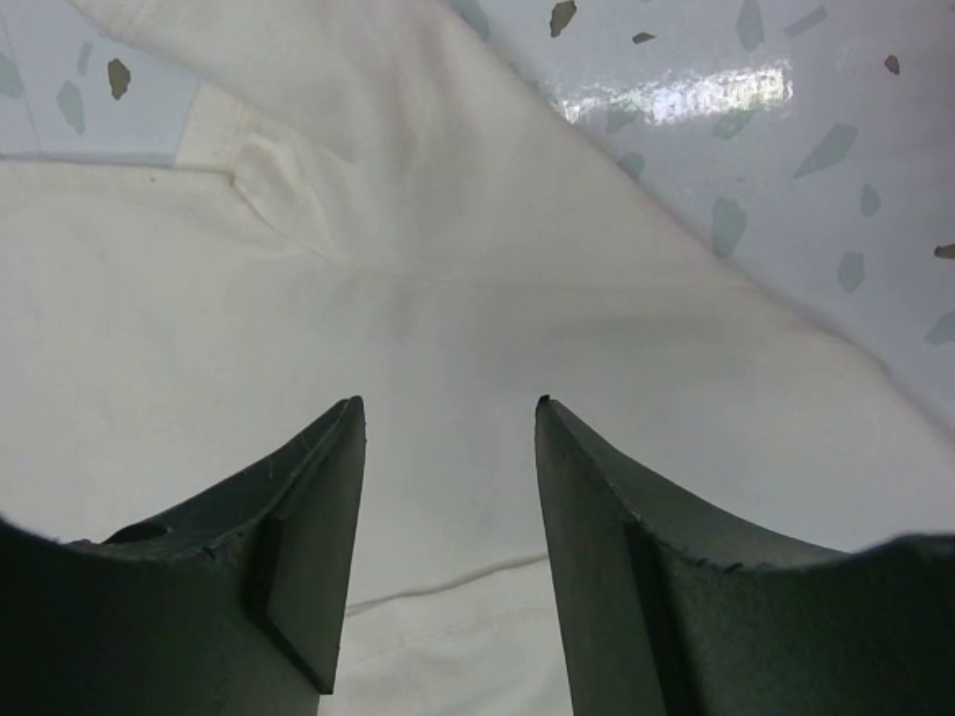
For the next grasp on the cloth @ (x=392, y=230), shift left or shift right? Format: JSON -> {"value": "left"}
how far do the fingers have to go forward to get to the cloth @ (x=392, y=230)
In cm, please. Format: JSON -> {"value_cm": 7.8}
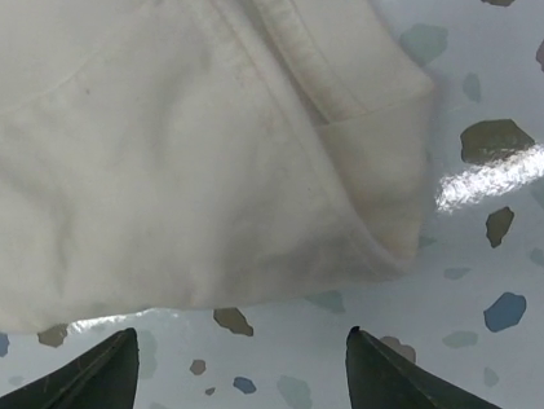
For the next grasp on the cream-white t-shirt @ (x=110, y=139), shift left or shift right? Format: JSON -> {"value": "left"}
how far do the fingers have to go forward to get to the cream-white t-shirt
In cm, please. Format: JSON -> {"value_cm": 7.3}
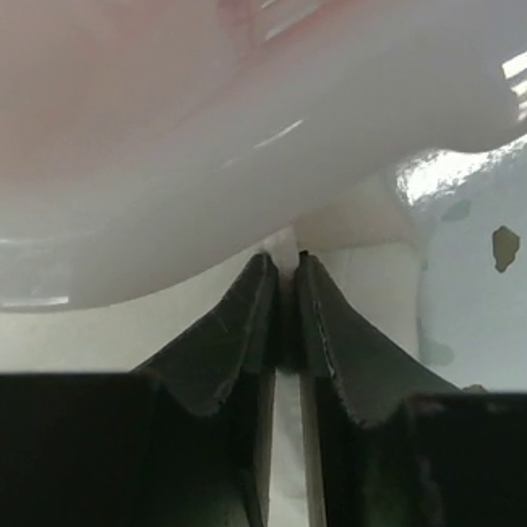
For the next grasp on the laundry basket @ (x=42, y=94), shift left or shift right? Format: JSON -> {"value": "left"}
